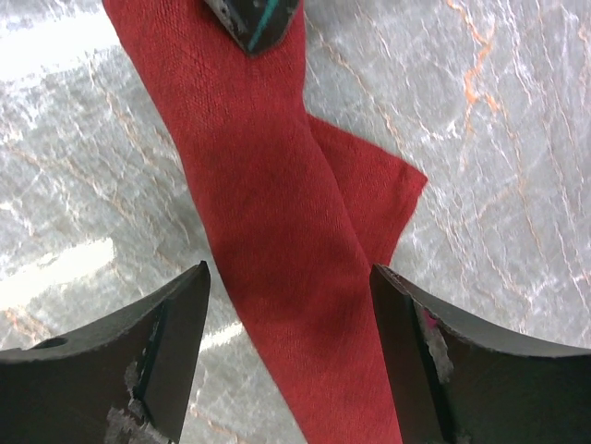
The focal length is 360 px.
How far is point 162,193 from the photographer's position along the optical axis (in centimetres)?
15.3

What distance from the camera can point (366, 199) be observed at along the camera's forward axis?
0.18m

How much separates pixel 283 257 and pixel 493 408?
0.319 ft

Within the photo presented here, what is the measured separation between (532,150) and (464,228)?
0.206 ft

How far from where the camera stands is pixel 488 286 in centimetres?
23.4

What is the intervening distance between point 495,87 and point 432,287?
4.63 inches

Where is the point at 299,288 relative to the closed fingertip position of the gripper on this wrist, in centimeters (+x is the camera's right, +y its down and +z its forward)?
(0.4, 0.7, 0.5)

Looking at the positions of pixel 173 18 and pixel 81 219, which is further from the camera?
pixel 81 219

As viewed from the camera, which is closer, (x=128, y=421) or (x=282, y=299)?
(x=128, y=421)

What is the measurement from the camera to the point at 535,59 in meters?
0.20

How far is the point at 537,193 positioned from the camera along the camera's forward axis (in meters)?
0.23

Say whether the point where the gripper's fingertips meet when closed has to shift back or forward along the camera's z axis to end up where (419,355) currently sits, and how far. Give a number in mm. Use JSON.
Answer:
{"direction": "back", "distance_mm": 55}

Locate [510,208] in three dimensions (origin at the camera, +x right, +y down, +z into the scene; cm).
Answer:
(13.4, -0.9, 22.2)

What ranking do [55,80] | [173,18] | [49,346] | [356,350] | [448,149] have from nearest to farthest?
[49,346] → [173,18] → [55,80] → [356,350] → [448,149]

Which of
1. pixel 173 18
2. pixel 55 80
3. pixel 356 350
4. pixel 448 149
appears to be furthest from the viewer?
pixel 448 149

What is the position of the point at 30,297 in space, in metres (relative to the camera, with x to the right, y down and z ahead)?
(-0.108, 0.030, 0.146)

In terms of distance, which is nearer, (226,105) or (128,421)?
(128,421)

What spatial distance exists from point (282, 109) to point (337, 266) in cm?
6.9

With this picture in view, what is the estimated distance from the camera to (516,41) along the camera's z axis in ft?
0.63

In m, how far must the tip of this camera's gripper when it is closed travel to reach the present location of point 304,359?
0.05

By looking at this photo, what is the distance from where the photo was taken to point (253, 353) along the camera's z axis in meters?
0.19

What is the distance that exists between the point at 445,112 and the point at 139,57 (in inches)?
5.83

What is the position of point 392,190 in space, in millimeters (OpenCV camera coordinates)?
(51, -17, 186)

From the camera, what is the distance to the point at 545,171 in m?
0.22

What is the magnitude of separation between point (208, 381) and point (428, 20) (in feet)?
0.68

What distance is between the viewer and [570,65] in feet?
0.68

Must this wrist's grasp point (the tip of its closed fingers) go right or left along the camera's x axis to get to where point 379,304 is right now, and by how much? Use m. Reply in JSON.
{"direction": "right", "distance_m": 0.035}
